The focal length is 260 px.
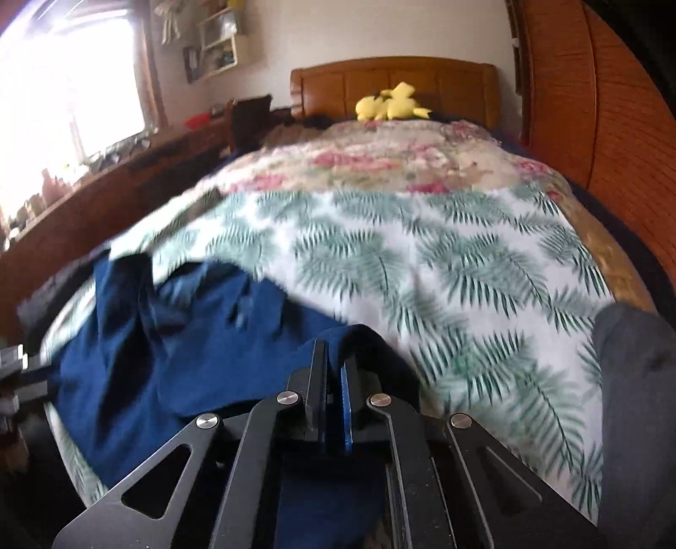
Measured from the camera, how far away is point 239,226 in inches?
21.21

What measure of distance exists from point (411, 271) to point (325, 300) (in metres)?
0.124

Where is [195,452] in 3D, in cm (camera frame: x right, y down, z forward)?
(-3.6, 4.6, 5.1)

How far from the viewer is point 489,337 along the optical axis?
0.772ft

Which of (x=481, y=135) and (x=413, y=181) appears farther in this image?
(x=481, y=135)

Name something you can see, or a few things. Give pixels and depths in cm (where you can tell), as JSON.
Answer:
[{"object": "desk", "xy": [127, 185], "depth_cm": 99.8}, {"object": "grey garment", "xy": [634, 402]}]

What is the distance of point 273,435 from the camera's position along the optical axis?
0.063m

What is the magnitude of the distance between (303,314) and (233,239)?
11.68 inches

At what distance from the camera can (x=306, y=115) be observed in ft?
5.236

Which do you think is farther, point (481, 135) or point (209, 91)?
point (209, 91)

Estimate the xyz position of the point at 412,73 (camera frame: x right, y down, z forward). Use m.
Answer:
(0.525, -1.334, 1.218)

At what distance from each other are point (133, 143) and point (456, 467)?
1.881 m

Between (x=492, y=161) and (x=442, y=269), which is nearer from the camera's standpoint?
(x=442, y=269)

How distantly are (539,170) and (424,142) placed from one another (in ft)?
2.146

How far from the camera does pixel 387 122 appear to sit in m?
1.258

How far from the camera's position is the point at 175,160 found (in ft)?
4.169

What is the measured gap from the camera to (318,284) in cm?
34.9

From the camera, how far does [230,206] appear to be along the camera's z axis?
0.637 metres
